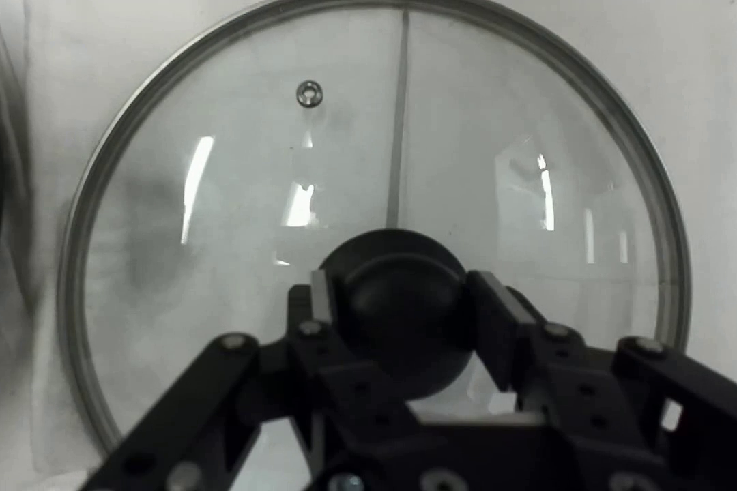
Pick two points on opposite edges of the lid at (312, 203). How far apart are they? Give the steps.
Physical span ≈ 22.0 cm
Endpoints: (65, 247), (650, 143)
Span in pixels = √((650 - 65)² + (247 - 143)²) = 594 px
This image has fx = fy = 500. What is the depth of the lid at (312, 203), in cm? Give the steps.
Distance = focal length × physical span / span in pixels = 500 × 22.0 / 594 = 18.5 cm
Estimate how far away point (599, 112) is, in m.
0.189
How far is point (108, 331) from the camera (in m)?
0.200
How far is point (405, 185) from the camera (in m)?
0.196
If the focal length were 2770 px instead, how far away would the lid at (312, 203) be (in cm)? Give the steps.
Distance = focal length × physical span / span in pixels = 2770 × 22.0 / 594 = 102.6 cm
